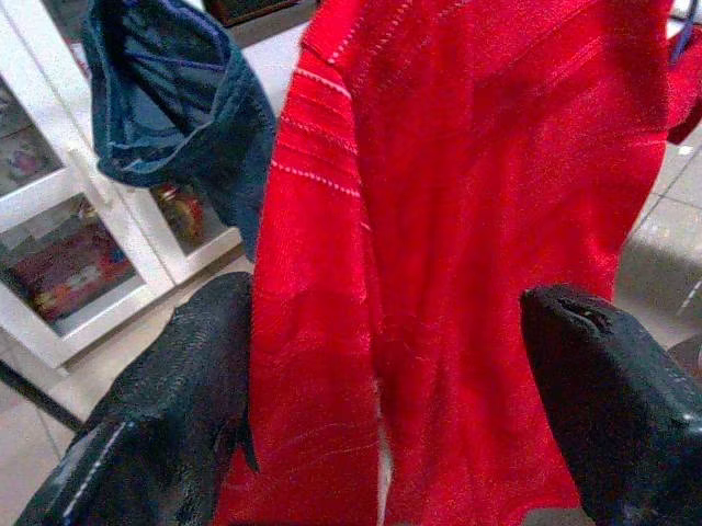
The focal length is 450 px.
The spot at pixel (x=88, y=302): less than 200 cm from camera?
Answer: Yes.
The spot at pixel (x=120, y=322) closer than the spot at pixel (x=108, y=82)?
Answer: No.
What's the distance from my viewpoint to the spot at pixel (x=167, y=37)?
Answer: 58.9 cm.
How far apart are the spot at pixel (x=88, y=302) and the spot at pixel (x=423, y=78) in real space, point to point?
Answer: 120.1 cm.
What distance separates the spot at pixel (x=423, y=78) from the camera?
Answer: 9.0 cm.
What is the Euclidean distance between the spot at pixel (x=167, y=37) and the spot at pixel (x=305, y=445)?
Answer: 64.5 cm.
